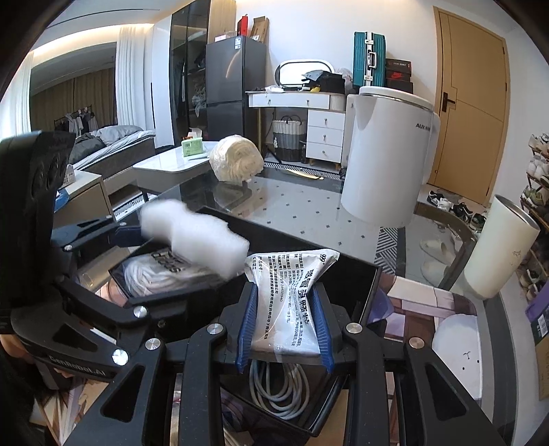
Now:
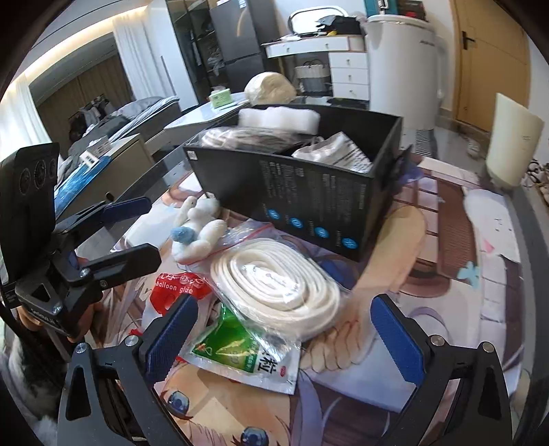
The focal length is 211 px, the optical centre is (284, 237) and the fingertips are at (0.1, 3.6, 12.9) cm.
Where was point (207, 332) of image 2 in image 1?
out of view
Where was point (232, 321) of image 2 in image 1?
out of view
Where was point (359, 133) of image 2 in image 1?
[331, 287]
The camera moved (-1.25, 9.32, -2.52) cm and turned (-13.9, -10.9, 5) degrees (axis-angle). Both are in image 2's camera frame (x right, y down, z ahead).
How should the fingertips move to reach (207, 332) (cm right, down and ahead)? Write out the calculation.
Same point in image 1: out of view, so can't triangulate
Estimated depth ≈ 11.3 cm
Right of the camera ≈ -4.7 cm
Down from the camera ≈ 5.8 cm
From the fingertips = (right, down, depth) - fingertips = (-4.7, 5.8, 11.3) - (0.1, 3.6, 12.9) = (-4.8, 2.2, -1.6) cm
Would the fingertips close on that exact spot? maybe
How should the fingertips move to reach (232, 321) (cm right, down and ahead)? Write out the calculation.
Same point in image 1: out of view, so can't triangulate
Estimated depth ≈ 11.5 cm
Right of the camera ≈ -3.1 cm
Down from the camera ≈ 4.9 cm
From the fingertips = (right, down, depth) - fingertips = (-3.1, 4.9, 11.5) - (0.1, 3.6, 12.9) = (-3.2, 1.3, -1.4) cm
Would the fingertips close on that exact spot? maybe
